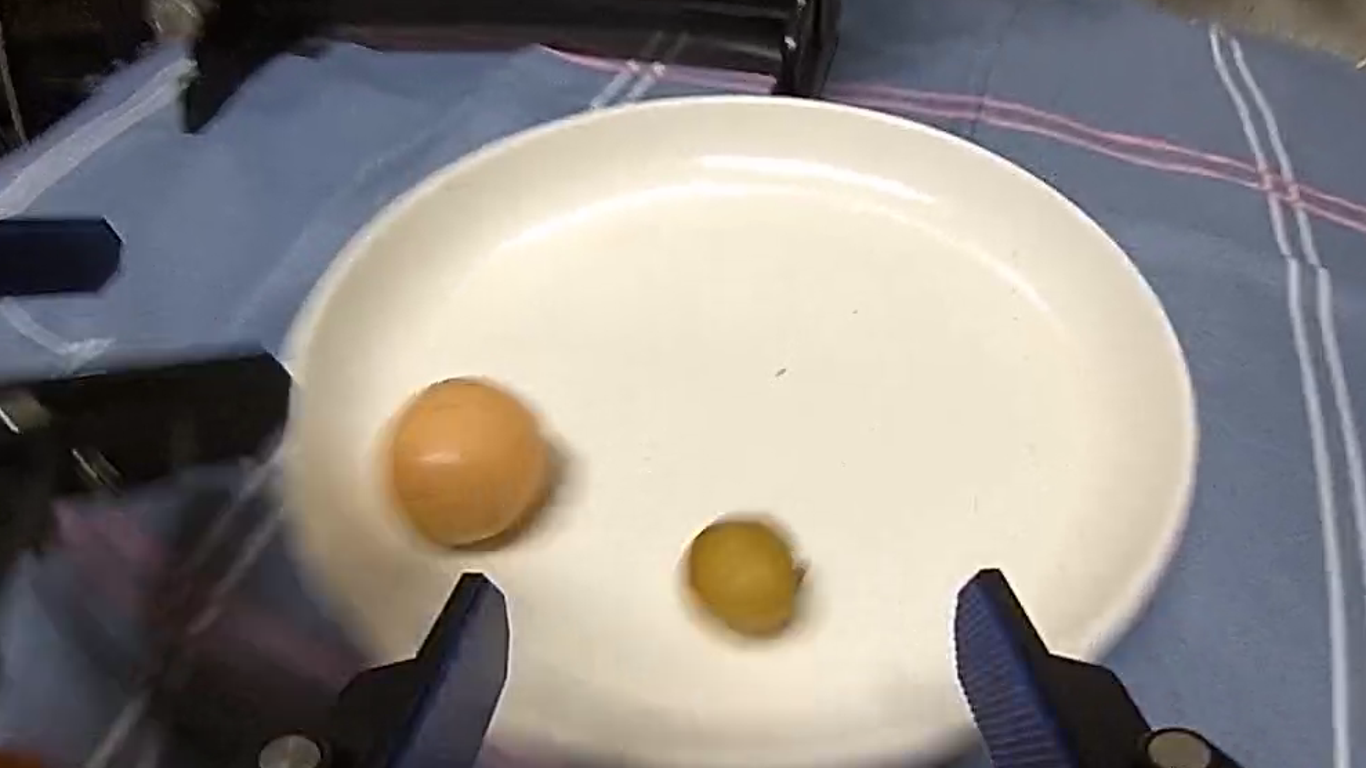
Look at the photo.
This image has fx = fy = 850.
(1) vertically in the picture, does the small yellow fruit seen at (743, 575) go down or up to reach the white plate seen at (828, 319)?
Solution: Up
(2) Is the small yellow fruit seen at (743, 575) narrow enough for fingers limited to a 2.5 in opening? Write 1 for yes and 0 for no.
Solution: 1
(3) If the robot picked up the white plate seen at (828, 319) and carried it to the small yellow fruit seen at (743, 575), would that object end up farther from the camera or closer to it than where it started?
Solution: Closer
